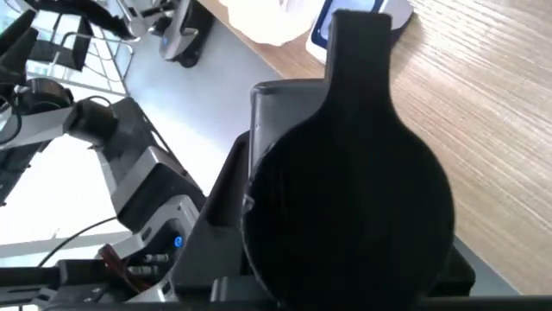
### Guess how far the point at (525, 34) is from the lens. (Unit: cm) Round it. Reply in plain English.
That's 26cm.

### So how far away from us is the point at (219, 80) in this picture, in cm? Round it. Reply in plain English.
I'd estimate 178cm.

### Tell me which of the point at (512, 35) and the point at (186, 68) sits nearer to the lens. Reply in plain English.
That's the point at (512, 35).

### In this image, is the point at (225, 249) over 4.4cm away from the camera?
Yep

